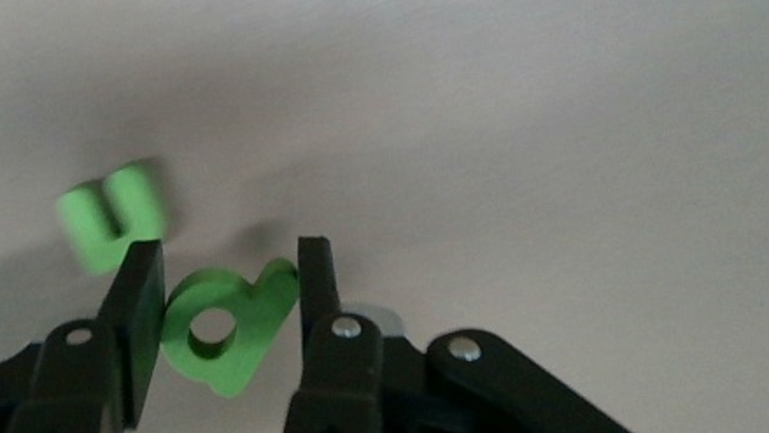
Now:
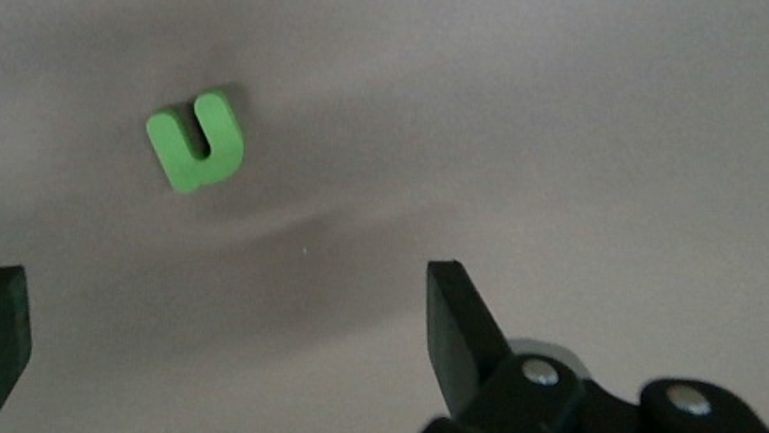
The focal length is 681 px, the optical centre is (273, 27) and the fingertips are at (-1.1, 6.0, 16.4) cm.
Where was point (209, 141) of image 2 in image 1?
[123, 218]
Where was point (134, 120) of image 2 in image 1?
[48, 198]
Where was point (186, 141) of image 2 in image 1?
[98, 219]
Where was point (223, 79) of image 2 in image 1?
[141, 153]
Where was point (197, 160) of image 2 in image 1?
[110, 239]
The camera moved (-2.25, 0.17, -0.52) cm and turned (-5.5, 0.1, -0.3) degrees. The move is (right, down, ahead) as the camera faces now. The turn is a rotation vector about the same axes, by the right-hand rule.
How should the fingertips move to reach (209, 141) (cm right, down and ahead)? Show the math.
In image 1: (123, 218)
Lens distortion: small
Corrected for the turn = (123, 218) rotated by (5.5, -0.1, 0.3) degrees = (124, 148)
Disparity in x = 124 - 209 = -85 px
Pixels from centre = 124 - 273 = -149 px
Depth = (focal length * move right - pixels from centre * move ahead) / disparity = (681 * (-2.25) - (-149) * (-0.52)) / (-85) = (-1532.25 - 77.48) / (-85) = -1609.73 / (-85) = 18.9 cm
Right of the camera = (x - centre x) * depth / focal length = (209 - 273) * 18.9 / 681 = -1.8 cm
Down from the camera = (y - centre y) * depth / focal length = (141 - 27) * 18.9 / 681 = 3.2 cm
Offset = (right, down, depth) - fingertips = (-1.8, 3.2, 18.9) - (-1.1, 6.0, 16.4) = (-0.7, -2.8, 2.5) cm
Would the fingertips close on that exact spot? no
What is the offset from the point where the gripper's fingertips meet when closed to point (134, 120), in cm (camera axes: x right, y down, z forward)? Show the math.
In image 1: (48, 198)
Lens distortion: small
Corrected for the turn = (48, 198) rotated by (5.5, -0.1, 0.3) degrees = (50, 129)
Disparity in x = 50 - 134 = -84 px
Pixels from centre = 50 - 273 = -223 px
Depth = (focal length * move right - pixels from centre * move ahead) / disparity = (681 * (-2.25) - (-223) * (-0.52)) / (-84) = (-1532.25 - 115.96) / (-84) = -1648.21 / (-84) = 19.6 cm
Right of the camera = (x - centre x) * depth / focal length = (134 - 273) * 19.6 / 681 = -4.0 cm
Down from the camera = (y - centre y) * depth / focal length = (120 - 27) * 19.6 / 681 = 2.7 cm
Offset = (right, down, depth) - fingertips = (-4.0, 2.7, 19.6) - (-1.1, 6.0, 16.4) = (-2.9, -3.3, 3.2) cm
Would the fingertips close on that exact spot? no
